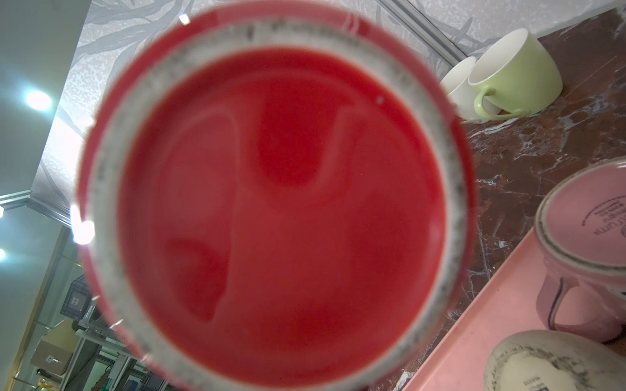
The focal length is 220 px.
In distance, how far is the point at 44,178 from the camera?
2.235ft

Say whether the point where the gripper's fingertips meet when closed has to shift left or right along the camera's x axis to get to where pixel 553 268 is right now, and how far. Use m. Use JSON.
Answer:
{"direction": "right", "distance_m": 0.179}

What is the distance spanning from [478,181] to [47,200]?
3.802 ft

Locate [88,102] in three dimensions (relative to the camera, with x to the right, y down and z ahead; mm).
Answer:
(-627, -259, 640)

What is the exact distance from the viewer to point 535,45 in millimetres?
303

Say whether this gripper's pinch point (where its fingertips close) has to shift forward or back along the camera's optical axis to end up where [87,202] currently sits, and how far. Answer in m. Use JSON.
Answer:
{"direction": "back", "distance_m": 0.020}

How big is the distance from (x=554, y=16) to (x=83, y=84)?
1.121 m

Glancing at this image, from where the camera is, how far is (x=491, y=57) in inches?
14.42

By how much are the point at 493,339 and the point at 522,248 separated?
10.6cm

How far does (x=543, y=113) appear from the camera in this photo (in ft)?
1.111

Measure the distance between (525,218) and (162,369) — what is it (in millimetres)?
400

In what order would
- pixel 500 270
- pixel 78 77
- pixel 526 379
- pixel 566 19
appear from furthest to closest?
pixel 78 77, pixel 566 19, pixel 500 270, pixel 526 379

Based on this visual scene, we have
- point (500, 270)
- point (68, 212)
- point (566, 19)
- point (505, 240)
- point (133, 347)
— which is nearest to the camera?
point (133, 347)

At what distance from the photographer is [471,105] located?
409 millimetres

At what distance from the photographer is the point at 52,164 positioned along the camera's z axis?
26.50 inches

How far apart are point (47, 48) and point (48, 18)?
67 mm

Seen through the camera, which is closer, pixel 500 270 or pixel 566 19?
pixel 500 270

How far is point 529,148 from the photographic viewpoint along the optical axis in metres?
0.331

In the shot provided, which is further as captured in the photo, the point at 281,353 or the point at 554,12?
the point at 554,12

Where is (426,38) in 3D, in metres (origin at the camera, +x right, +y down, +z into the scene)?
(0.342, -0.417, 0.620)

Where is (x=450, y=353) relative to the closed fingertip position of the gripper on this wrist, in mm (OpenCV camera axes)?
(188, 138, 188)

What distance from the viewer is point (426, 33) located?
24.12 inches

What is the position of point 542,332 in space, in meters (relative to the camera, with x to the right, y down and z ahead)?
(0.178, 0.094, 0.164)

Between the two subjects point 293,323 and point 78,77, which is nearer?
point 293,323

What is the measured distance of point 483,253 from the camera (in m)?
0.313

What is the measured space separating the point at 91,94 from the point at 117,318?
854 millimetres

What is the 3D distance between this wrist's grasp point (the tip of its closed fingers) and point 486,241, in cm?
34.4
